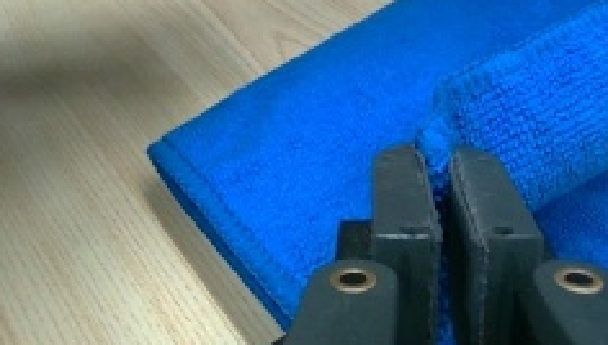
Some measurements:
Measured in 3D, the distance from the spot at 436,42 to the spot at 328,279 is 5.3 inches.
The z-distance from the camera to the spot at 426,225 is 3.1 inches.
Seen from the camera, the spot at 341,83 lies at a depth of 6.9 inches.
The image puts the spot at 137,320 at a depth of 6.2 inches.
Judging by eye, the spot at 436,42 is 7.3 inches from the camera.
